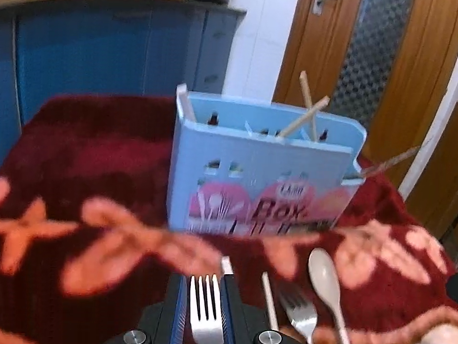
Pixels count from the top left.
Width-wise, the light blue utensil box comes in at 12.4 cm.
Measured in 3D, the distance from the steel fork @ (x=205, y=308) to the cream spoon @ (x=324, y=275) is 11.0 cm.
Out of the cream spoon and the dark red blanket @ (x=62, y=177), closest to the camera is the cream spoon.
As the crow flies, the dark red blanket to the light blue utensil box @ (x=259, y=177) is 21.0 cm.
